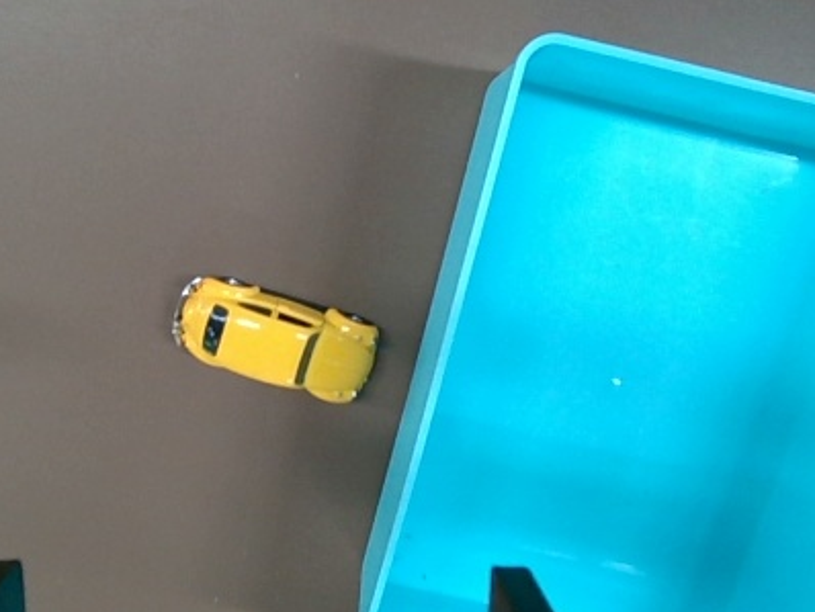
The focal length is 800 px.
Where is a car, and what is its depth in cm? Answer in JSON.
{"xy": [273, 342], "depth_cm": 40.7}
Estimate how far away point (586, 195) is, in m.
0.423
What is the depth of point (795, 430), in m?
0.436
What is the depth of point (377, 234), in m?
0.429
